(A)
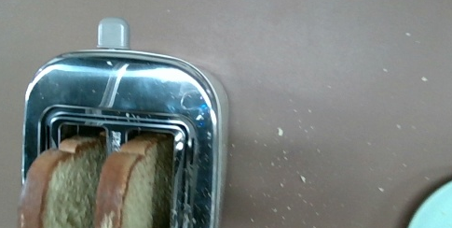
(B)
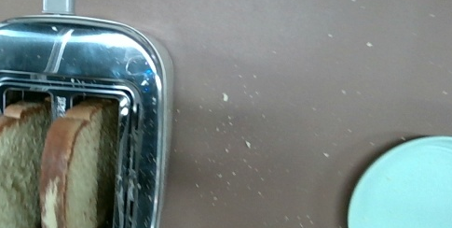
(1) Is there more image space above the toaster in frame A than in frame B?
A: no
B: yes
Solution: B
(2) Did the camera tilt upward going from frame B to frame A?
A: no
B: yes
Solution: B
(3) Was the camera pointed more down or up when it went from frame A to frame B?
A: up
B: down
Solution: B
